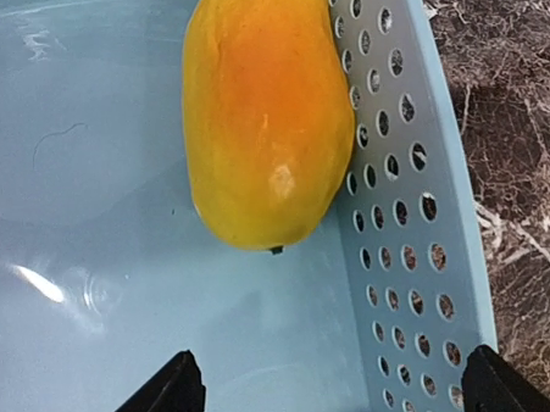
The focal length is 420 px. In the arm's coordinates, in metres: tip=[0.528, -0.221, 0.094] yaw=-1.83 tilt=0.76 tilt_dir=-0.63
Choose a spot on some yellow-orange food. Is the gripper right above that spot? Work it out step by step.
Yellow-orange food: pixel (268, 95)
Spot straight below the gripper: (275, 332)
Error right in the picture ≈ -0.013 m
Error up in the picture ≈ 0.078 m
Picture right, in the arm's axes = (cos(yaw), sin(yaw)) = (cos(-1.83), sin(-1.83)) = (-0.256, -0.967)
Picture up, in the arm's axes = (-sin(yaw), cos(yaw)) = (0.967, -0.256)
Move = error right * picture right + error up * picture up = -0.013 * (-0.256, -0.967) + 0.078 * (0.967, -0.256) = (0.079, -0.007) m
Target = tip + move = (0.528, -0.221) + (0.079, -0.007) = (0.607, -0.228) m
Distance to move = sqrt(0.079^2 + (-0.007)^2) = 0.079 m
Lined up (within 0.02 m)? 0.079 >= 0.02, so no
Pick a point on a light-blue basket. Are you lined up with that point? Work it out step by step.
Light-blue basket: pixel (409, 163)
Spot straight below the gripper: (275, 332)
Error right in the picture ≈ 0.028 m
Error up in the picture ≈ 0.057 m
Picture right, in the arm's axes = (cos(yaw), sin(yaw)) = (cos(-1.83), sin(-1.83)) = (-0.256, -0.967)
Picture up, in the arm's axes = (-sin(yaw), cos(yaw)) = (0.967, -0.256)
Move = error right * picture right + error up * picture up = 0.028 * (-0.256, -0.967) + 0.057 * (0.967, -0.256) = (0.048, -0.042) m
Target = tip + move = (0.528, -0.221) + (0.048, -0.042) = (0.576, -0.263) m
Distance to move = sqrt(0.048^2 + (-0.042)^2) = 0.064 m
Lined up (within 0.02 m)? 0.064 >= 0.02, so no
